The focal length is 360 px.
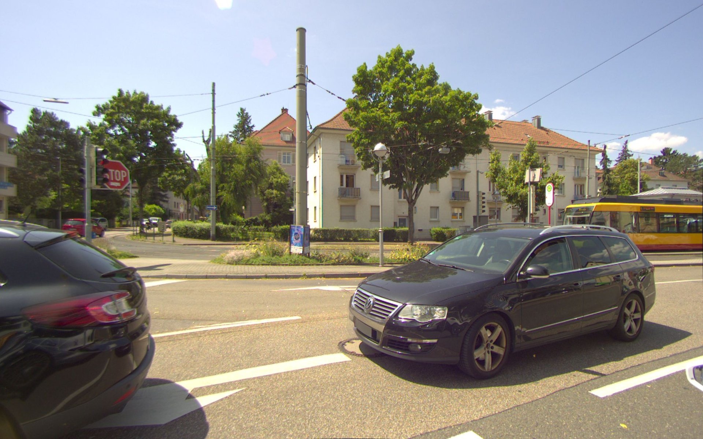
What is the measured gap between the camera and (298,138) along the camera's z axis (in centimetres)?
1167

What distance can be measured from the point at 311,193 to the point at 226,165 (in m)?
10.1

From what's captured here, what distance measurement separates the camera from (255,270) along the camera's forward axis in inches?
378

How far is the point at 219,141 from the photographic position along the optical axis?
29787 millimetres

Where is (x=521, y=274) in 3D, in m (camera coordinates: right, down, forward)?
(1.83, 0.55, 3.93)

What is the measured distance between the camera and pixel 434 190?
121 feet

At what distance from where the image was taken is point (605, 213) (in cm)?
2150

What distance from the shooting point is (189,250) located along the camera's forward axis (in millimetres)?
18069

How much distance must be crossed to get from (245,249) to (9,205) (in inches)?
1993

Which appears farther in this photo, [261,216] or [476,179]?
[261,216]

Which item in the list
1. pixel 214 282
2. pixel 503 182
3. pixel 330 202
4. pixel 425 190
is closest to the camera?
pixel 214 282

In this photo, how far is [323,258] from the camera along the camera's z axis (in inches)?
454

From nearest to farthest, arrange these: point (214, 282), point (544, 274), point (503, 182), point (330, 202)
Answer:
point (544, 274), point (214, 282), point (503, 182), point (330, 202)

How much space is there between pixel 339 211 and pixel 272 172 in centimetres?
1447

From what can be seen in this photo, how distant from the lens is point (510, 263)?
3900 mm

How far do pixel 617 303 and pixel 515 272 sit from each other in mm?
1988

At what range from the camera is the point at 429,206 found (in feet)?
122

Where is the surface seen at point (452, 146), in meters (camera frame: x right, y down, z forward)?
(7.00, -5.15, 25.59)

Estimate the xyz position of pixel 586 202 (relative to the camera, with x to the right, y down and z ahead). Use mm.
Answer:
(13950, -1139, 21669)

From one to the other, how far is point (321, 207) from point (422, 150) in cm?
1259

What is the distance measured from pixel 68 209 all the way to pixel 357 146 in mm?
46656

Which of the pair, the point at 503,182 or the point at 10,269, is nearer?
the point at 10,269
